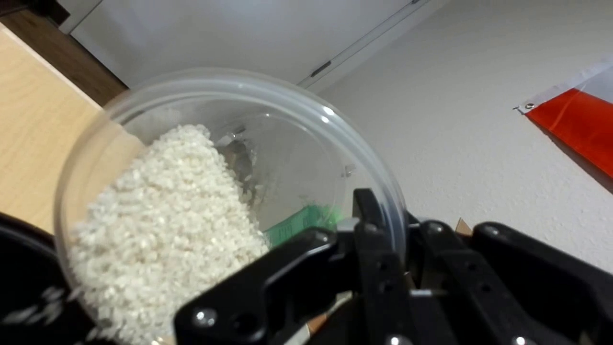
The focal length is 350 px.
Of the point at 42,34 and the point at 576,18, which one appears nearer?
the point at 576,18

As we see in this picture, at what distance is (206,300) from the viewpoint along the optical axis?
0.096 meters

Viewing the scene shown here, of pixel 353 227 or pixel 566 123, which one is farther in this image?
pixel 566 123

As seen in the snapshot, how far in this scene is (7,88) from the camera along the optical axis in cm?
44.3

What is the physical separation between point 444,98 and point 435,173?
47.1cm

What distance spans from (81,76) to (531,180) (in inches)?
89.16

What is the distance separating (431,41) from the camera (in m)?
2.043

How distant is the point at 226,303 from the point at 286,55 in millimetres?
2492

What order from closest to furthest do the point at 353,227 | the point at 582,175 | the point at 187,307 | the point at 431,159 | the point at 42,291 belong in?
the point at 187,307, the point at 353,227, the point at 42,291, the point at 582,175, the point at 431,159

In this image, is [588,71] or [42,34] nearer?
[588,71]

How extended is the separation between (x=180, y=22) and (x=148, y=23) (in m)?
0.179

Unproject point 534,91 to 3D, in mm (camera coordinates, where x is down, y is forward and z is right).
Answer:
(-293, 1264, 810)

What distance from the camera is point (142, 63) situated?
88.32 inches

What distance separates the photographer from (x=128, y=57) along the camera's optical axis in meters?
2.196

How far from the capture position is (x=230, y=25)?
2.169 meters

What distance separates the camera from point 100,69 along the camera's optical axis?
2205 millimetres

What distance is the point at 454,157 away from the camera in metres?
1.273

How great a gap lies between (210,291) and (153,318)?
0.082 m

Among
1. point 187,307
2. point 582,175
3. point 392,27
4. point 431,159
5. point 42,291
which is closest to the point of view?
point 187,307

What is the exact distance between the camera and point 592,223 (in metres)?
0.840

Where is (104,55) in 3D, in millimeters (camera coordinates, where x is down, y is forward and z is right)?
(-724, 2176, -1263)

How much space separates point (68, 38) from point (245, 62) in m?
1.045

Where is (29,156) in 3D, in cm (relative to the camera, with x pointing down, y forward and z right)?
(-1.9, 41.6, -32.9)
